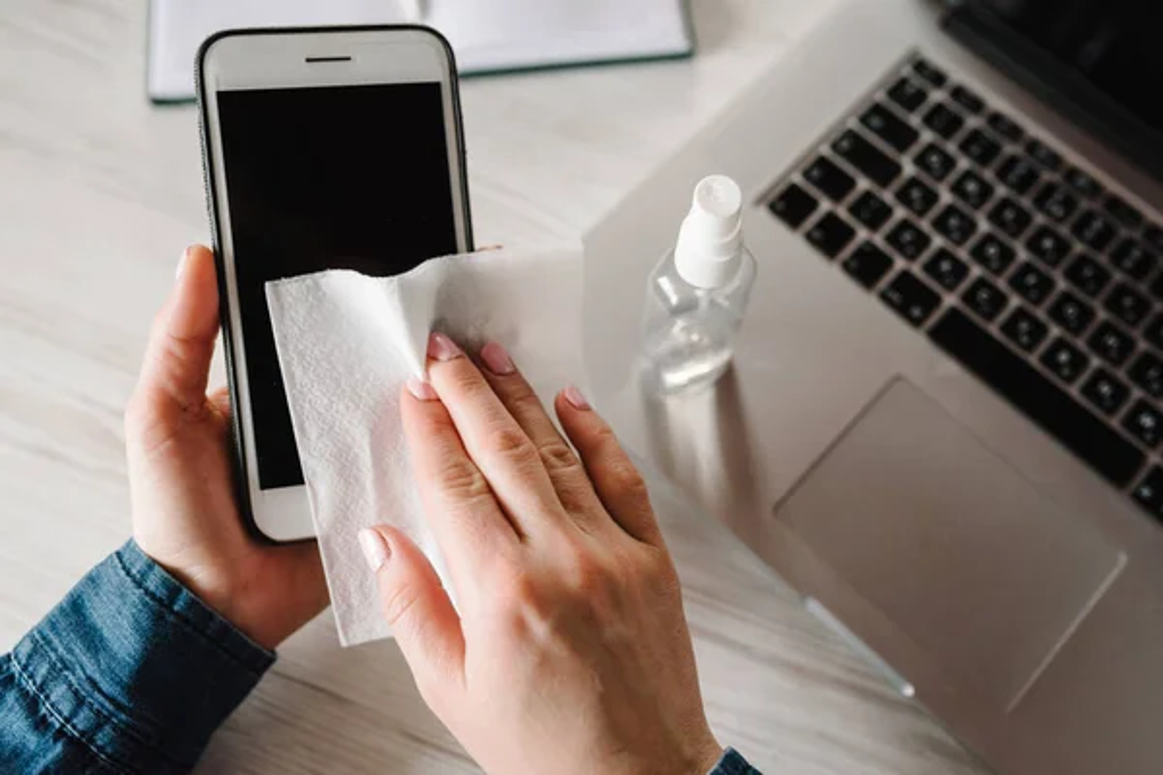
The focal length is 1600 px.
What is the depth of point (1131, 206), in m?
0.569
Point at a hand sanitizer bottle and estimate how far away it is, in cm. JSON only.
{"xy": [698, 293], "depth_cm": 52.4}
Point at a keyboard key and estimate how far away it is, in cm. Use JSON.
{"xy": [1037, 398], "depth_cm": 54.9}
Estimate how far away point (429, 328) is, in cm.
47.4
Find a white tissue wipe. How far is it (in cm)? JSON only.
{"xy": [371, 372], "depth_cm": 47.8}
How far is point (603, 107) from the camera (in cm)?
60.5
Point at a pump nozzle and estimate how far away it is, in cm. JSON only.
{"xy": [712, 235], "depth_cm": 47.2}
